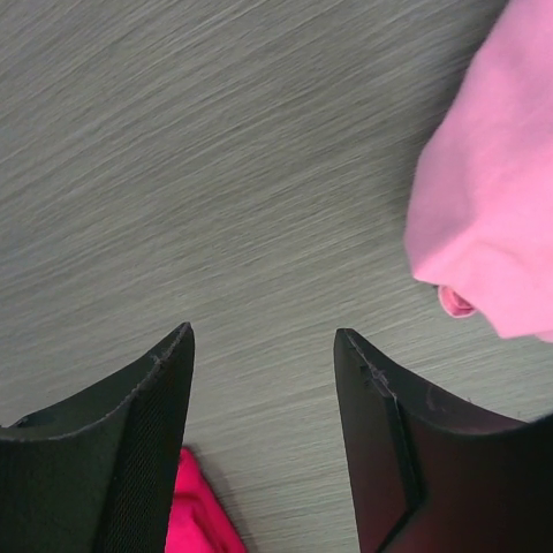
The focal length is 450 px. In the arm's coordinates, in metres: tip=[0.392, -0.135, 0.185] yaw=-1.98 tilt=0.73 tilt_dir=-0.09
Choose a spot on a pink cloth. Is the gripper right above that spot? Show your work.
Pink cloth: pixel (525, 219)
Going straight down, the gripper lands at: (335, 260)
Offset right in the picture: about 0.096 m
Offset up in the picture: about 0.034 m
Picture right, in the arm's axes = (cos(yaw), sin(yaw)) = (cos(-1.98), sin(-1.98)) = (-0.398, -0.917)
Picture up, in the arm's axes = (-sin(yaw), cos(yaw)) = (0.917, -0.398)
Move = offset right * picture right + offset up * picture up = 0.096 * (-0.398, -0.917) + 0.034 * (0.917, -0.398) = (-0.007, -0.102) m
Target = tip + move = (0.392, -0.135) + (-0.007, -0.102) = (0.385, -0.237) m
Length of the move = sqrt((-0.007)^2 + (-0.102)^2) = 0.102 m
Lined up (within 0.02 m)? 0.102 >= 0.02, so no
